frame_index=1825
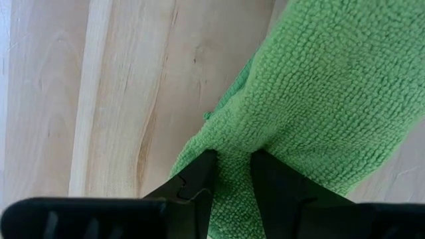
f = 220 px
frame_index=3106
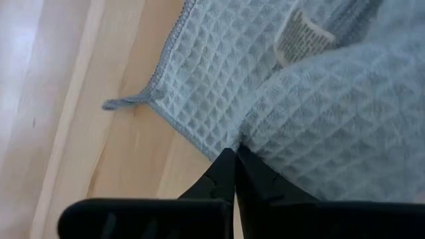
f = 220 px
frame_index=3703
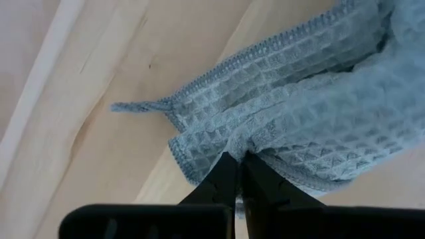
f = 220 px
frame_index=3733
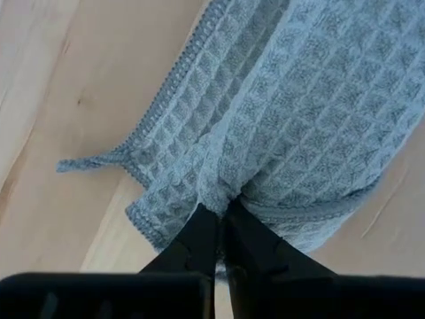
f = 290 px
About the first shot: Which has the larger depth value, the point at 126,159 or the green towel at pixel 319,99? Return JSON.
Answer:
{"result": "point at 126,159"}
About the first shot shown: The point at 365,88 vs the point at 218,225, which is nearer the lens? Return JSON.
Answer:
{"result": "point at 365,88"}
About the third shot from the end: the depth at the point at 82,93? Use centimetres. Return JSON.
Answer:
{"result_cm": 16.0}
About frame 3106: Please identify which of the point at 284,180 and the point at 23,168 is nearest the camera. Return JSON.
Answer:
{"result": "point at 284,180"}
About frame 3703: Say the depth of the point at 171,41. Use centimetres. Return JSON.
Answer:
{"result_cm": 11.4}
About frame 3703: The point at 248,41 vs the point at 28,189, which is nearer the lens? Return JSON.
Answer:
{"result": "point at 248,41"}
